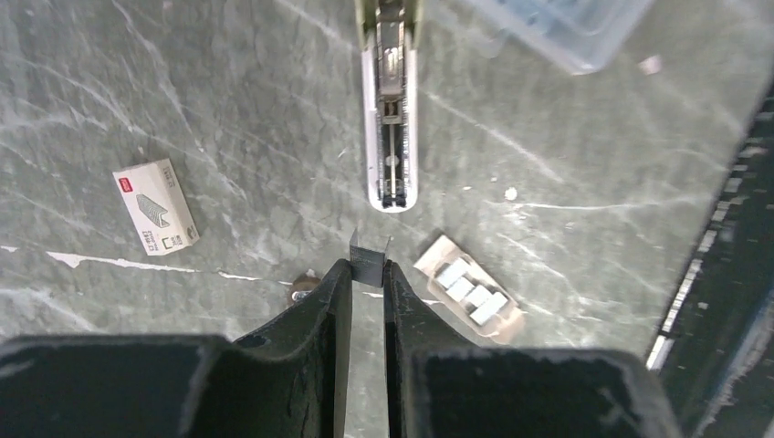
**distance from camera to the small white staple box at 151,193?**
The camera is 9.0 inches from the small white staple box at 151,193.

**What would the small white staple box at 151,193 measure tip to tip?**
2.1 inches, roughly.

